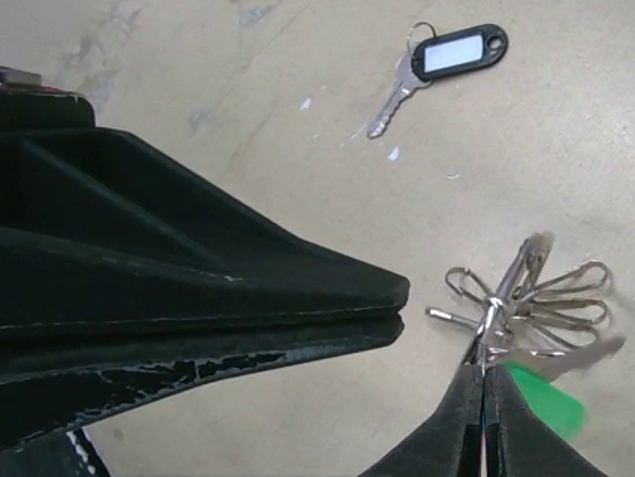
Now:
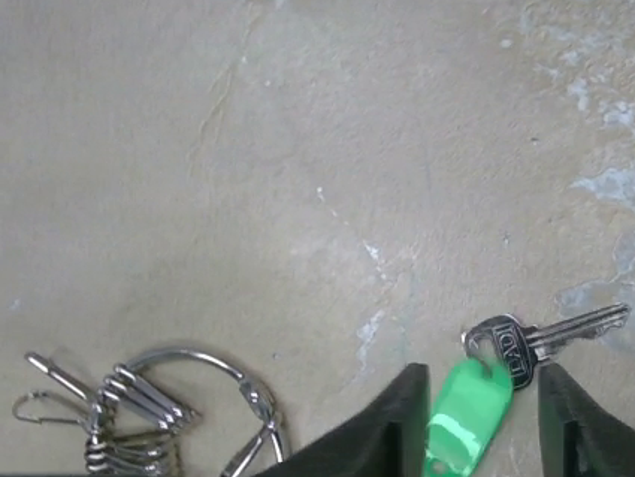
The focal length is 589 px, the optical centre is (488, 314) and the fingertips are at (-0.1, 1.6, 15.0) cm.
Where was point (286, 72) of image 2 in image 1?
out of view
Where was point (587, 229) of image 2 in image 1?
out of view
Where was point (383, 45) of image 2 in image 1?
out of view
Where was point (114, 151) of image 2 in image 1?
[622, 114]
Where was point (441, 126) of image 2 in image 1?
out of view
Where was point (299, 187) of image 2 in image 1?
out of view
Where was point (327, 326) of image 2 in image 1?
out of view
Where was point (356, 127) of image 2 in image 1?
out of view
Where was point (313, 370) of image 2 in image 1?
out of view
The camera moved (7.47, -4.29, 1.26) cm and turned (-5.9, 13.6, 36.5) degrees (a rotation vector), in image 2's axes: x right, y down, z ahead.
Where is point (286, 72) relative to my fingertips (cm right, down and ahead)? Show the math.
In image 1: out of view, so can't triangulate
Estimated depth ≈ 19.9 cm
Right of the camera = (x − centre x) × depth / focal length = (286 − 488) × 19.9 / 589 = -6.8 cm
Down from the camera = (y − centre y) × depth / focal length = (72 − 314) × 19.9 / 589 = -8.2 cm
Offset = (right, down, depth) − fingertips = (-6.8, -8.2, 19.9) − (-0.1, 1.6, 15.0) = (-6.7, -9.8, 4.9) cm
Between the fingers? no
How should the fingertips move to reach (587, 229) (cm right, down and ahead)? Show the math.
In image 1: out of view, so can't triangulate
Estimated depth ≈ 18.2 cm
Right of the camera = (x − centre x) × depth / focal length = (587 − 488) × 18.2 / 589 = 3.1 cm
Down from the camera = (y − centre y) × depth / focal length = (229 − 314) × 18.2 / 589 = -2.6 cm
Offset = (right, down, depth) − fingertips = (3.1, -2.6, 18.2) − (-0.1, 1.6, 15.0) = (3.2, -4.2, 3.2) cm
Between the fingers? no
